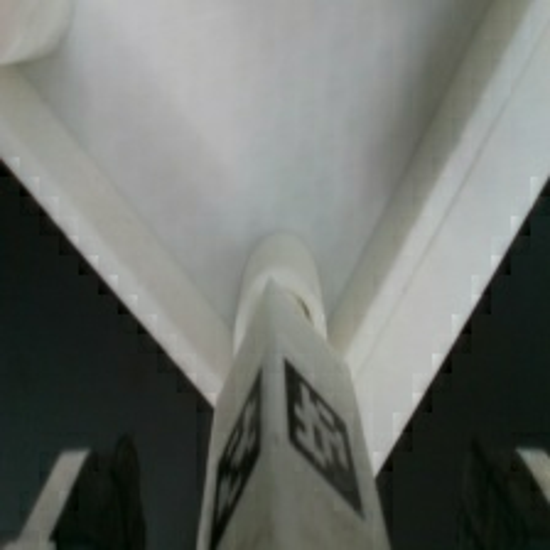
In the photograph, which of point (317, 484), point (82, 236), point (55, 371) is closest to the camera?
point (317, 484)

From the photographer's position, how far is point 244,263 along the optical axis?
159 millimetres

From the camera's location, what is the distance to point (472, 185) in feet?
0.414

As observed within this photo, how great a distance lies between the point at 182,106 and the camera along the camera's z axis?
0.148 meters

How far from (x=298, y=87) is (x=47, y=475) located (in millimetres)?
154

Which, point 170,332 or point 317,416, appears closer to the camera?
point 317,416

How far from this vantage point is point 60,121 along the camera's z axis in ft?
0.489

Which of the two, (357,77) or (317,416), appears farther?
(357,77)

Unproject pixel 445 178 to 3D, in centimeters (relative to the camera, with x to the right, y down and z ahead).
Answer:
(5.4, -1.7, 12.6)

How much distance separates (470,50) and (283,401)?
0.106 metres

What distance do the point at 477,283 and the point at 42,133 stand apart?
0.153 m

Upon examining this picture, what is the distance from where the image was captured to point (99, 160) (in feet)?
0.498

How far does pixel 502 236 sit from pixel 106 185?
0.143 m

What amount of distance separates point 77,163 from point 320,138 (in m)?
0.091

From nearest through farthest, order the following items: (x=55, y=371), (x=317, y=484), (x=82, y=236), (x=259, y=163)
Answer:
(x=317, y=484) < (x=82, y=236) < (x=259, y=163) < (x=55, y=371)

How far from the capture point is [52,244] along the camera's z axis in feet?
0.531

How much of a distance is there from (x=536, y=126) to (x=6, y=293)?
0.672 feet

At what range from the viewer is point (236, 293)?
0.161 metres

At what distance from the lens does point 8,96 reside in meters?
0.133

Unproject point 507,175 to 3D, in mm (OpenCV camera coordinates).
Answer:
(73, -17, 125)

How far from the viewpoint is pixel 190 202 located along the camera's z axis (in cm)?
15.5

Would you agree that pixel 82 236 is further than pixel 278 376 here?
Yes

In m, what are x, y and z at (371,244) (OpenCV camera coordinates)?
(0.037, -0.006, 0.154)
